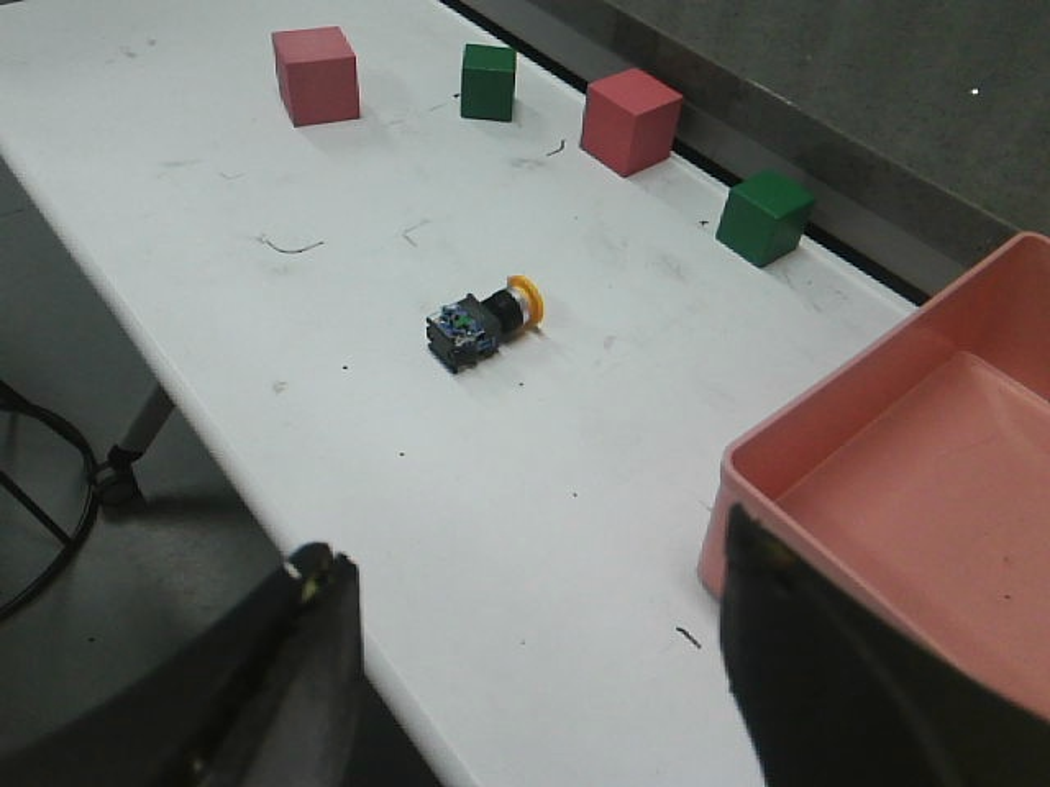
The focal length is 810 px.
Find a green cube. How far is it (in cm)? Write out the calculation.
Pixel: (766, 209)
Endpoints: (746, 257), (781, 176)
Span in pixels = sqrt((781 - 746)^2 + (257 - 176)^2) = 88 px
True span: about 6.8 cm
Distance = focal length * true span / span in pixels = 810 * 6.8 / 88 = 62.6 cm
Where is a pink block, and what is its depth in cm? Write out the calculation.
Pixel: (315, 58)
Endpoints: (279, 80), (355, 70)
Span in pixels = sqrt((355 - 279)^2 + (80 - 70)^2) = 77 px
True span: about 6.5 cm
Distance = focal length * true span / span in pixels = 810 * 6.5 / 77 = 68.4 cm
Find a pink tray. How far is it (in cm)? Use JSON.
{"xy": [903, 474], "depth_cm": 50.4}
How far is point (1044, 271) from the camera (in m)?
0.520
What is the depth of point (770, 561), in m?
0.099
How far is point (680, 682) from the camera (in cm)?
40.9
